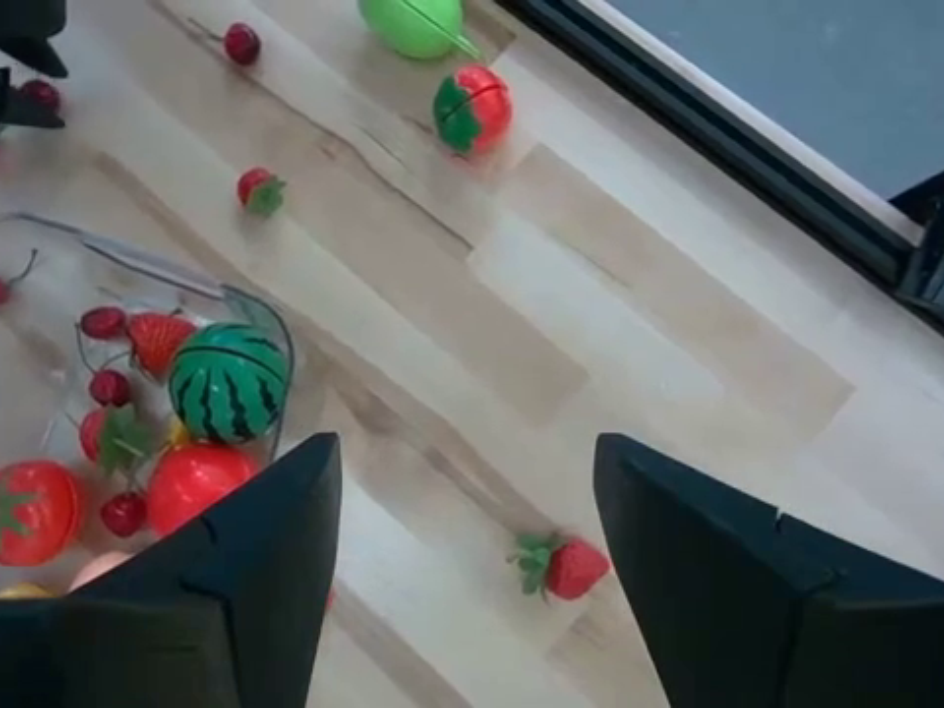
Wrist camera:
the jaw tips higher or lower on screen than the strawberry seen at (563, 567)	higher
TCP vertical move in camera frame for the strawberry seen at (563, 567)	down
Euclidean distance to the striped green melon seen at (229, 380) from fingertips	22.4 centimeters
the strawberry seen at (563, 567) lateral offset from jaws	5.9 centimeters to the right
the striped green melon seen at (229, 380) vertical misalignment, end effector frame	6.6 centimeters down
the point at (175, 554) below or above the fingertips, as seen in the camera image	below
